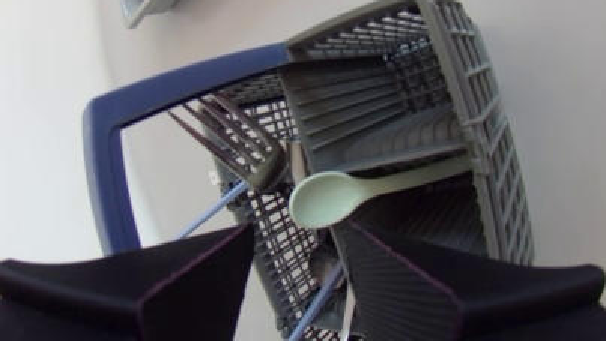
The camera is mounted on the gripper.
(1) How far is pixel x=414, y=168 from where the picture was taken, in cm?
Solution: Around 14.5 cm.
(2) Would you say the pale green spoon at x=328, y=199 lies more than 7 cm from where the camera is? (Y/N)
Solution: Y.
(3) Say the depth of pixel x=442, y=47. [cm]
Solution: Around 10.2 cm.
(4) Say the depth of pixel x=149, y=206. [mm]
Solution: Around 620 mm.
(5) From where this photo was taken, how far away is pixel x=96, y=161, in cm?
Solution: Around 8.3 cm.
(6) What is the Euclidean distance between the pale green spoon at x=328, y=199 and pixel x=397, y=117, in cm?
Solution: Around 9.1 cm.
